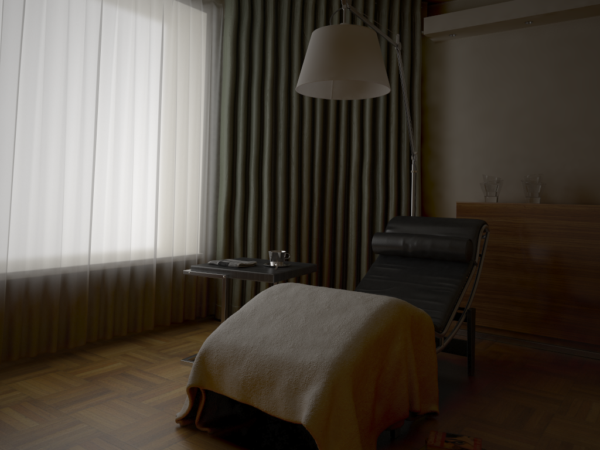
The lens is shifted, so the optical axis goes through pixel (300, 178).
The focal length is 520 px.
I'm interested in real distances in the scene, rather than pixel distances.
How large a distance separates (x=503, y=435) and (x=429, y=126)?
2576mm

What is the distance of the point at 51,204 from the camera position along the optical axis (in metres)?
2.79

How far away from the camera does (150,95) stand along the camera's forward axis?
3299 millimetres

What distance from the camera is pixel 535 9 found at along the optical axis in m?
3.49

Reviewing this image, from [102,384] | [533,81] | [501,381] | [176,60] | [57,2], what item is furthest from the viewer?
[533,81]

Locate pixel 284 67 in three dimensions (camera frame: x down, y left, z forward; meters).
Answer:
(-0.81, 0.11, 3.78)

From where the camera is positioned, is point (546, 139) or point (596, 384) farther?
point (546, 139)

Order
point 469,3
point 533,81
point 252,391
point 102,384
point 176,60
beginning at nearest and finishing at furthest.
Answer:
point 252,391, point 102,384, point 176,60, point 533,81, point 469,3

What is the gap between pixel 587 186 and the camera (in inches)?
136

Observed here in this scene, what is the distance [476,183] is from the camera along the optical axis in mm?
3896

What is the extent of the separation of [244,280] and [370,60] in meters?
2.06

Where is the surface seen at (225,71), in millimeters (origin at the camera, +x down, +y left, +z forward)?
(-777, 537, 3750)

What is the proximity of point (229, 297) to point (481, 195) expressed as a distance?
2013 millimetres

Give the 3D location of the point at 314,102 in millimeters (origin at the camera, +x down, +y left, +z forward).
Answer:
(-565, -112, 3867)

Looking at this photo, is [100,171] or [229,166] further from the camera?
[229,166]

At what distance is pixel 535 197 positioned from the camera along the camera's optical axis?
11.0ft

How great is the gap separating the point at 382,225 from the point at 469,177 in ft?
2.50

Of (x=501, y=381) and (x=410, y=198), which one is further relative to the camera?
(x=410, y=198)

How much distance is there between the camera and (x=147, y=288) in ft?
10.7

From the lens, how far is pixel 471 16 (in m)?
3.74

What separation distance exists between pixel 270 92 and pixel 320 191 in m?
0.83

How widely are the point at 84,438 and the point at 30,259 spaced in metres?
1.15

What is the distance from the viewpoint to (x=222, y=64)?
3.82 metres
